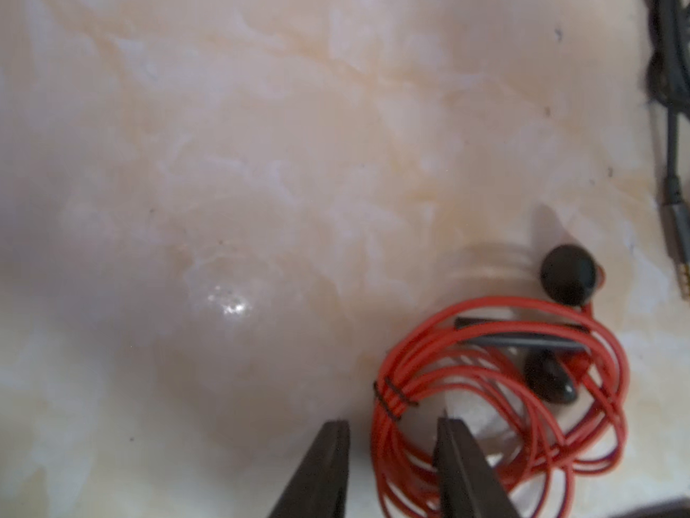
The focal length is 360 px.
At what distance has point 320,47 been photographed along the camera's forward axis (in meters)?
0.088

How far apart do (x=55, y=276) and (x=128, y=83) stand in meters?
0.048

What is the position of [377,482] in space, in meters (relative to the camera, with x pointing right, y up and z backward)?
(0.010, -0.055, -0.098)

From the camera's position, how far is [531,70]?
0.086 m

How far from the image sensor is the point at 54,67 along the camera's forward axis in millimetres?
92

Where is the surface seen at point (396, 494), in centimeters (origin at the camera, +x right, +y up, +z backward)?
(1.5, -6.0, -10.0)

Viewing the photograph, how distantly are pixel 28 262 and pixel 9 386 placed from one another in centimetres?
3.0

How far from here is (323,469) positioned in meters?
0.082

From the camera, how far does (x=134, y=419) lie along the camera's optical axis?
0.104m

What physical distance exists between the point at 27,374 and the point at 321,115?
0.097 meters

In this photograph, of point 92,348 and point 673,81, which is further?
point 92,348

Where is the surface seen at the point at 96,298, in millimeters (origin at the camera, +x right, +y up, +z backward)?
(-62, -9, -100)

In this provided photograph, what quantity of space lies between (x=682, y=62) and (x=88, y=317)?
0.530 ft

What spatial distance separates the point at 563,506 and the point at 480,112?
10.5 cm

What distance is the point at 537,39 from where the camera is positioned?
0.277 feet

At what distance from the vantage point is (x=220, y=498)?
10.7 cm

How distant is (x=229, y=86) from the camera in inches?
3.57

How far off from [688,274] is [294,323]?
0.109 m

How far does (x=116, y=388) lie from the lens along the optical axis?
0.339 ft
